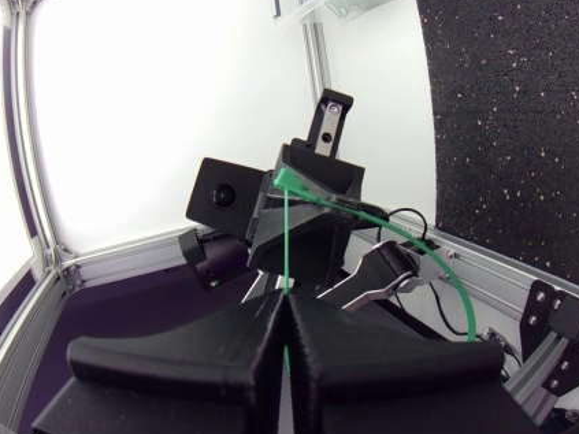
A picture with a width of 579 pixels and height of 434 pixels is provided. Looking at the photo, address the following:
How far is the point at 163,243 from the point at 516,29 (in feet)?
2.568

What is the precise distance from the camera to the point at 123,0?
20.97 inches

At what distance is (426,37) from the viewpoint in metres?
0.411

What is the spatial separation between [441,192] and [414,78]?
208 millimetres

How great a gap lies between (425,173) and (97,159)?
69.9 cm

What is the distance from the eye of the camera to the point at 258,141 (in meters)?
0.757

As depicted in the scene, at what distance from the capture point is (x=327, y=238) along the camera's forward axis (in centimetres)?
15.2

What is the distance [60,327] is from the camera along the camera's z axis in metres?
1.847

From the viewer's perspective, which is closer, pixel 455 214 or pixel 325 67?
pixel 455 214

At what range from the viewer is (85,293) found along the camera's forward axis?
2.257 metres

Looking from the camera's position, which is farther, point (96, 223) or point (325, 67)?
point (325, 67)

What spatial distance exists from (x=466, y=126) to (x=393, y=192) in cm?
25.2

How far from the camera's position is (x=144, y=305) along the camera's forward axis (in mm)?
2124

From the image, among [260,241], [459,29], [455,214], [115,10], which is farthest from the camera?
[115,10]

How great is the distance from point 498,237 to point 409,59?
0.340 meters

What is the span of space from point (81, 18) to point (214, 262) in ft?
2.346

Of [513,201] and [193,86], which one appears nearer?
[513,201]

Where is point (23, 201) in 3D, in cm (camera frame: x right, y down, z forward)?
(-60.8, -3.2, 51.9)

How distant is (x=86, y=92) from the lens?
56.3 cm

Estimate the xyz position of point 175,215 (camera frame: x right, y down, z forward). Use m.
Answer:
(-0.276, -0.003, 0.722)

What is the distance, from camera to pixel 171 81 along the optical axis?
639 mm

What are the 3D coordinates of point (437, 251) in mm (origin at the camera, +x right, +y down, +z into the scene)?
(246, 57, 475)

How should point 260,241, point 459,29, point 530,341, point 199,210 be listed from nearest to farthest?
point 260,241 → point 199,210 → point 530,341 → point 459,29
